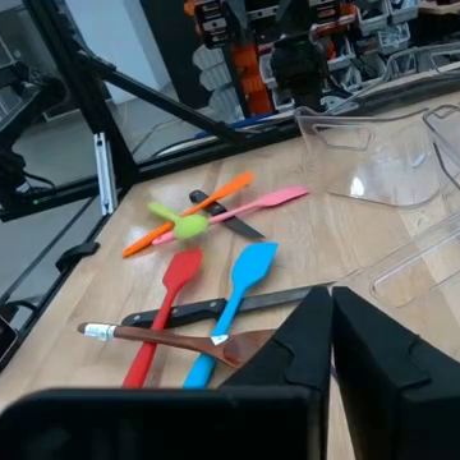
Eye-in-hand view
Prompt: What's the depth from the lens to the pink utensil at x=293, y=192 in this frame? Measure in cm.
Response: About 55.2cm from the camera.

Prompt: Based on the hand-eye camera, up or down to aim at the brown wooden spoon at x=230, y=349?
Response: Camera frame says down.

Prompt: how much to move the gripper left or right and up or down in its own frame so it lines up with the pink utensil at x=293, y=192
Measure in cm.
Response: Move 0.5cm left and 8.9cm down.

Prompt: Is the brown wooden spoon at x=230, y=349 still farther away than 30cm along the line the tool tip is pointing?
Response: nope

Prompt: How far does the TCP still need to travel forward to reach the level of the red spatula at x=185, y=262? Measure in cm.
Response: Looks like 30.9cm.

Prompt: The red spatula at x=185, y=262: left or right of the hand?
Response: Left for the red spatula at x=185, y=262.

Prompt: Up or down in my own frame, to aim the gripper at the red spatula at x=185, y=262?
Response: It's down in the gripper's frame.

